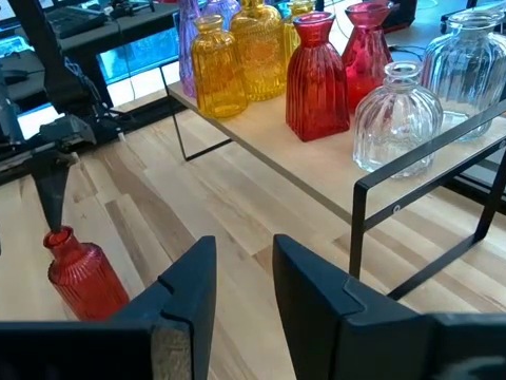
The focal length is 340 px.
If you compare the yellow vase near <217, 68> and the black metal frame rail near <359, 222>, the one nearest the gripper jaws is the black metal frame rail.
Measured against the claw, the red vase near <317, 114> lies right.
In the gripper's forward direction, the gap from the tips to the red vase near <317, 114> measures 0.25 m.
